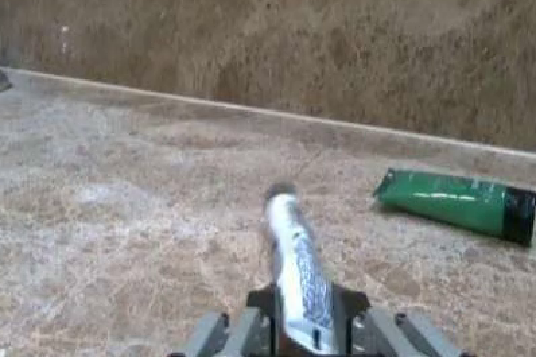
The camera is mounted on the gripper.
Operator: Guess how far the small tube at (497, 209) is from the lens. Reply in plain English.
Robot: Looks like 27.1 cm.
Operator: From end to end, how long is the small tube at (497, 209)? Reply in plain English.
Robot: About 9.6 cm, I think.
